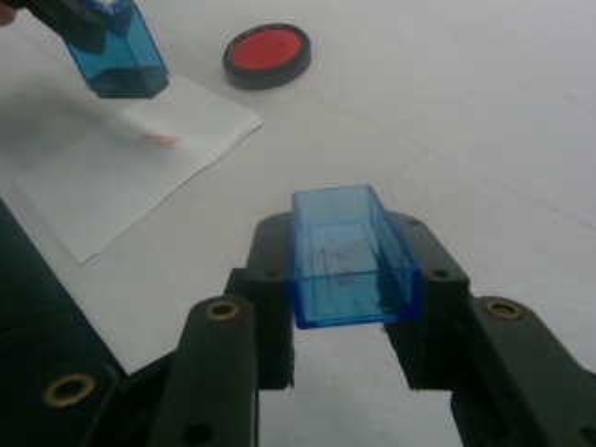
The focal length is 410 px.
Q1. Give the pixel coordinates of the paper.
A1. (136, 162)

